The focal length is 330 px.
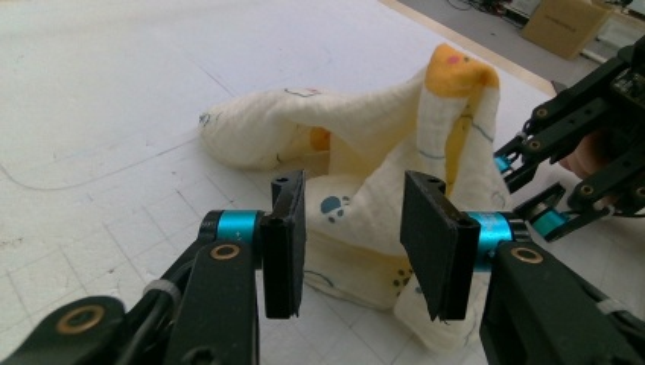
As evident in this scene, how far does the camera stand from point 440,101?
0.447 ft

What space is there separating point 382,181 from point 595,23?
3.070 metres

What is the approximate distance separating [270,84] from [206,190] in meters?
0.126

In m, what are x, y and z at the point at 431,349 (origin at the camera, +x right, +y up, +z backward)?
(0.052, -0.079, -0.156)

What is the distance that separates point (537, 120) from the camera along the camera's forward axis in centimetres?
20.1

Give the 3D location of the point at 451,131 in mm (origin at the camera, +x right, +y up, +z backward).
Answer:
(52, 21, -134)

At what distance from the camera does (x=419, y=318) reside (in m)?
0.151

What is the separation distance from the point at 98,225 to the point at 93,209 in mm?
11

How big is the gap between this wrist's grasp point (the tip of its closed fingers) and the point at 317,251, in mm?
63

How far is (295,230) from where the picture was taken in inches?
3.09

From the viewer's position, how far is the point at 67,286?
5.61 inches

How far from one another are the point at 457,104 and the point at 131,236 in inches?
6.44

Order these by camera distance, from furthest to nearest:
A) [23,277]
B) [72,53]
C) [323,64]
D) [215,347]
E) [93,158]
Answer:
[323,64], [72,53], [93,158], [23,277], [215,347]

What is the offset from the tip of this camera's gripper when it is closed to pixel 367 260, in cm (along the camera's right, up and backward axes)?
(1.3, -3.2, -5.4)

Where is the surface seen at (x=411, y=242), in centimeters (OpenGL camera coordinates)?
(2.6, -1.8, -9.7)

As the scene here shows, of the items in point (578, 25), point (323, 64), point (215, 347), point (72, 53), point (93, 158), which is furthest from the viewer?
point (578, 25)

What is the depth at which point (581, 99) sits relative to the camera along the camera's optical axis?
196 millimetres

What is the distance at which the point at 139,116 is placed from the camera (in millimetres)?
221

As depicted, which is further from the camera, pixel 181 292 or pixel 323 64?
pixel 323 64

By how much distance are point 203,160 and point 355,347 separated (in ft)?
0.456

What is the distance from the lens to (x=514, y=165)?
0.200 metres

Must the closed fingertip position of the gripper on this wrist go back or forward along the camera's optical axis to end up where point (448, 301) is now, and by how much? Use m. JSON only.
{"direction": "back", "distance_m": 0.038}

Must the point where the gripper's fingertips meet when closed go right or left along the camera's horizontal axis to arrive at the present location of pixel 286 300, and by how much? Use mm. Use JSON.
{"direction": "left", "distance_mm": 18}

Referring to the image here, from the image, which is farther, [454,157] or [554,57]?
[554,57]

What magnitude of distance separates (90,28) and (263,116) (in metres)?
0.214

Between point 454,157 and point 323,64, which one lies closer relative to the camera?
point 454,157

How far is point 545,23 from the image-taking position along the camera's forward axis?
2.473 meters
